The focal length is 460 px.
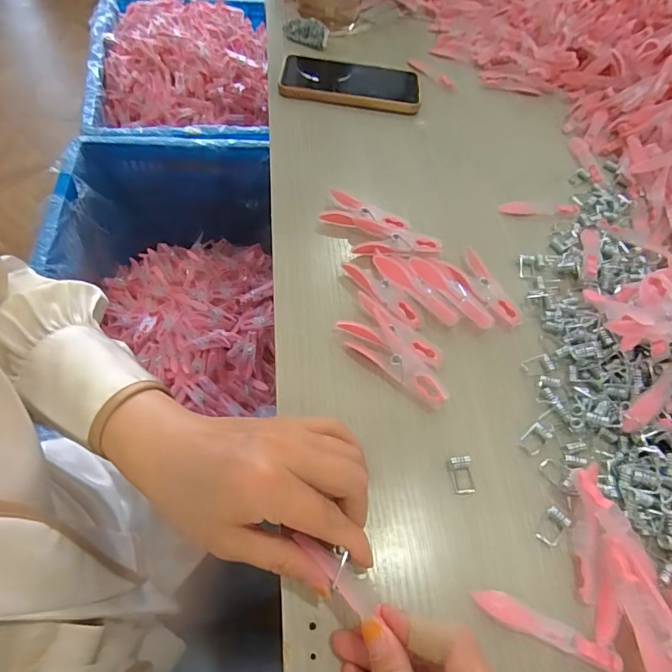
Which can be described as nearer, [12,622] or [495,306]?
[12,622]

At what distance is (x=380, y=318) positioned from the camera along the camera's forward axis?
341 mm

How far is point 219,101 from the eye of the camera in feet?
3.47

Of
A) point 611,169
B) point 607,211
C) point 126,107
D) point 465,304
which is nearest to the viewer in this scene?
point 465,304

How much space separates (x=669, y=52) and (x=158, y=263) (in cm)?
88.1

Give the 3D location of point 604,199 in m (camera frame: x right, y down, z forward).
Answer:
(0.269, -0.137, 0.460)

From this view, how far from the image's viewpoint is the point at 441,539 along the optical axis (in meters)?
0.28

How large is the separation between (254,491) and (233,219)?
0.94 metres

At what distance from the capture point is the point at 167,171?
0.99 metres

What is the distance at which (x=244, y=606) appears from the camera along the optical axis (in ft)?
1.48

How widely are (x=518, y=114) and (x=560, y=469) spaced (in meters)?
0.42

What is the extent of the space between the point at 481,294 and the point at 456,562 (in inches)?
7.85

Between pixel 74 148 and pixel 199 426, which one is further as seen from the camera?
pixel 74 148

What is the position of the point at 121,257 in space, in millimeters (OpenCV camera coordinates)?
(-465, -171, 995)

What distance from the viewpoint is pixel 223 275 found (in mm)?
929

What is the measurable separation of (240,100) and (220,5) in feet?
1.15

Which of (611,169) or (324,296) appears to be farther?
(611,169)

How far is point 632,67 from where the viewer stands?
545 millimetres

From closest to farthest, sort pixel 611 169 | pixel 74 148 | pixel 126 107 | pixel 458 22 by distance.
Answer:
pixel 611 169 → pixel 458 22 → pixel 74 148 → pixel 126 107

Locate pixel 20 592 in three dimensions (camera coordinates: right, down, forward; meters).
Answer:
(-0.144, 0.117, 0.209)

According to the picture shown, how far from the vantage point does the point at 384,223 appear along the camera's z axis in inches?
15.55

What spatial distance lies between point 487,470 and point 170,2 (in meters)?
1.40

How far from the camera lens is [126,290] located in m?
0.92
